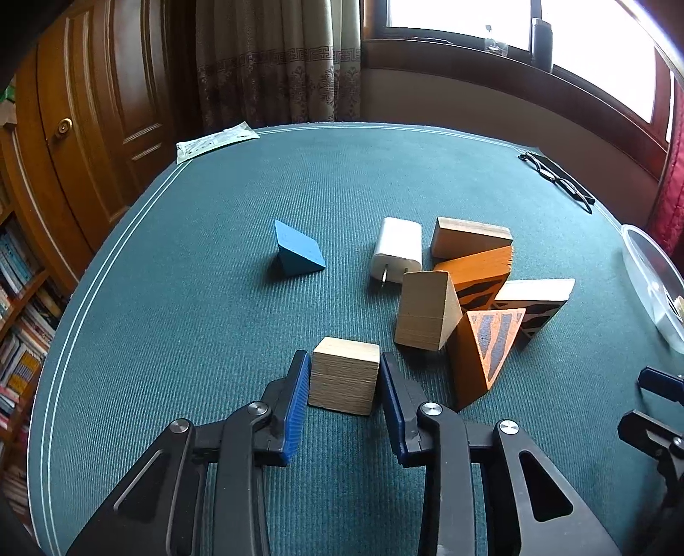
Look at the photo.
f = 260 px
- depth at the plain wooden cube at (344, 377): 11.2 cm
- camera-to-point (515, 297) distance: 13.6 cm
- direct distance the paper sheet at (216, 141)–the blue wedge at (299, 248): 35.4 cm
- foreground pick, point (544, 147) vs the orange striped wedge at (483, 351): the orange striped wedge at (483, 351)
- the paper sheet at (216, 141) range from camera: 36.0 cm
